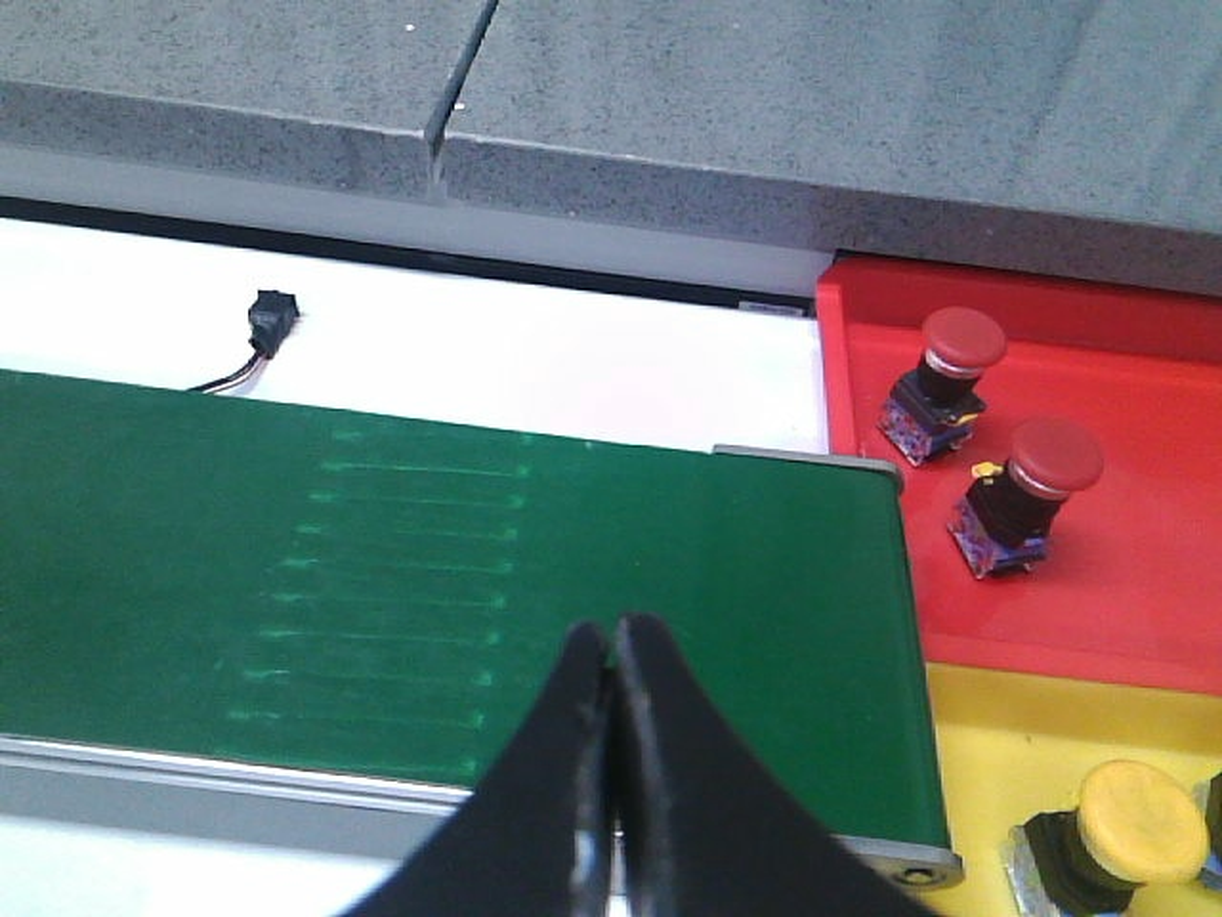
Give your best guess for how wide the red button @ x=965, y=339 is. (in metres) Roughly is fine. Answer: about 0.04 m
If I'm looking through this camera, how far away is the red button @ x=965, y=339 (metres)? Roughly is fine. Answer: about 0.43 m
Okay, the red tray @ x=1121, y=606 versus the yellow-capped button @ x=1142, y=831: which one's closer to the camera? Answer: the yellow-capped button
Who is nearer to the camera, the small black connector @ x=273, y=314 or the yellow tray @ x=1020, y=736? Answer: the yellow tray
